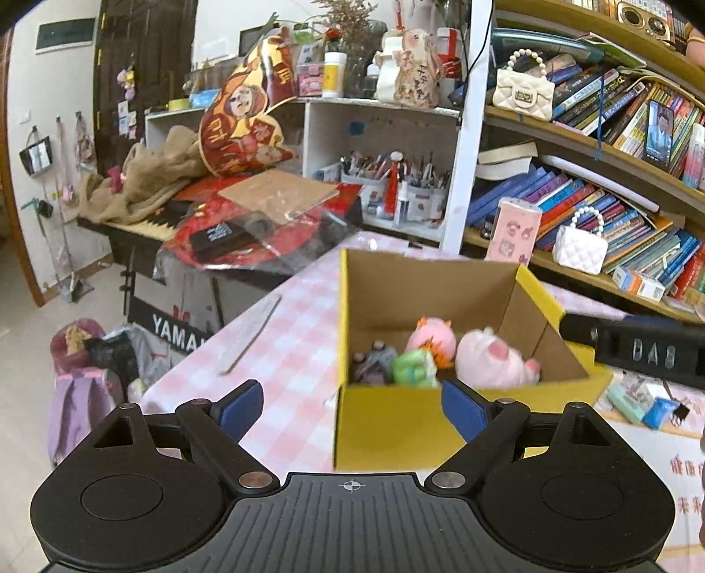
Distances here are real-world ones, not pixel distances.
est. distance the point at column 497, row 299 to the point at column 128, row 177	0.955 meters
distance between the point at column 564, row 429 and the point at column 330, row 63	0.862 meters
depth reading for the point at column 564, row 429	0.071 meters
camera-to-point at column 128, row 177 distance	0.723 meters
